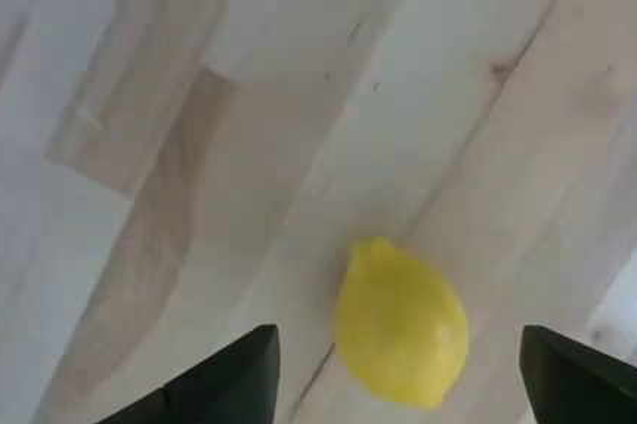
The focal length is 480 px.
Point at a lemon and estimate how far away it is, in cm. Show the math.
Pixel: (401, 324)
Endpoints: (382, 399), (419, 261)
Size in the image = √((419 − 382)² + (399 − 261)²) = 143 px
Real size ≈ 4.6 cm
Distance from the camera = focal length × real size ÷ size in the image = 480 × 4.6 ÷ 143 = 15.4 cm
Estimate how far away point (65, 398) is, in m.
0.170
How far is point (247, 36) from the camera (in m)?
0.151
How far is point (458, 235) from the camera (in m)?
0.185
